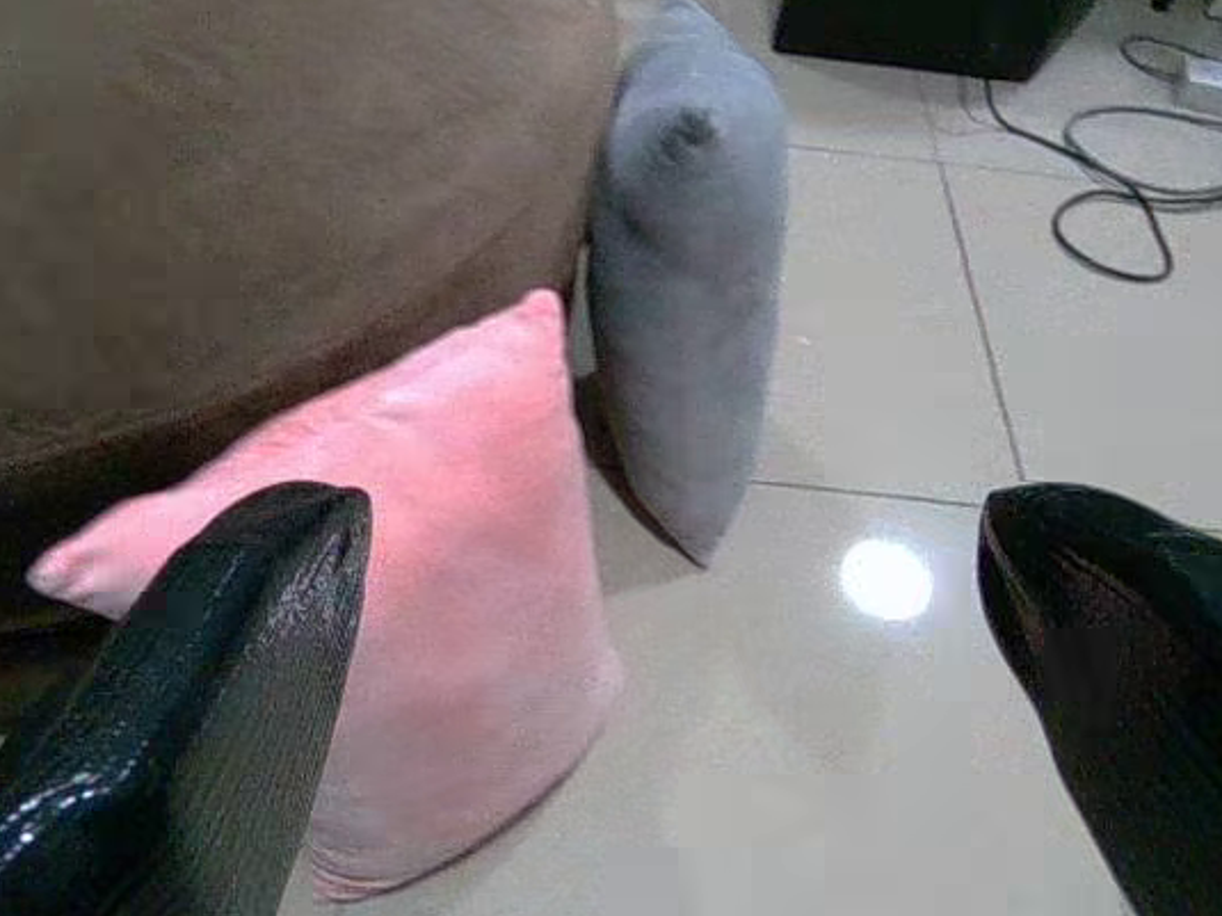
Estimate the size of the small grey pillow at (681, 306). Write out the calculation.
Real size ≈ 41.1 cm
Endpoints: (664, 525), (704, 13)
Size in pixels = √((704 − 664)² + (525 − 13)²) = 514 px
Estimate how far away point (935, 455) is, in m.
0.894
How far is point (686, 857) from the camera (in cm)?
65.9
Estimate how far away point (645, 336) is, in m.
0.681
